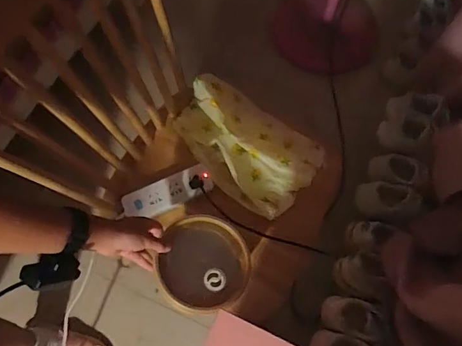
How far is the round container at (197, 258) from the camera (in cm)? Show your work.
Edges: (201, 214), (201, 313)
Actual size ≈ 16.2 cm
Apparent size = 313 - 214 = 99 px
Focal length ≈ 410 px
Distance from the camera = focal length · actual size / apparent size = 410 · 16.2 / 99 = 67.1 cm
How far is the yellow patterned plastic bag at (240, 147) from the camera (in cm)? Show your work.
Edges: (183, 110), (302, 189)
Actual size ≈ 29.4 cm
Apparent size = √((302 - 183)² + (189 - 110)²) = 143 px
Distance from the camera = focal length · actual size / apparent size = 410 · 29.4 / 143 = 84.3 cm
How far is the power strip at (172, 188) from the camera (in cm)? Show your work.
Edges: (122, 214), (208, 176)
Actual size ≈ 18.6 cm
Apparent size = √((208 - 122)² + (214 - 176)²) = 94 px
Distance from the camera = focal length · actual size / apparent size = 410 · 18.6 / 94 = 81.1 cm
